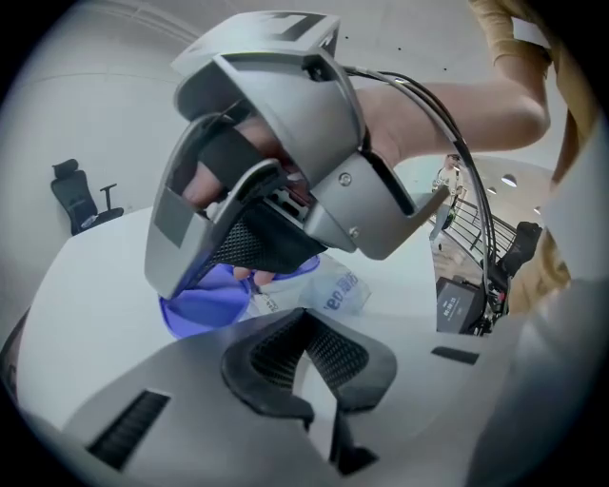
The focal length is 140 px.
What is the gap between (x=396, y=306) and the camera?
0.522 feet

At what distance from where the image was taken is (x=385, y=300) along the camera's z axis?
170 mm
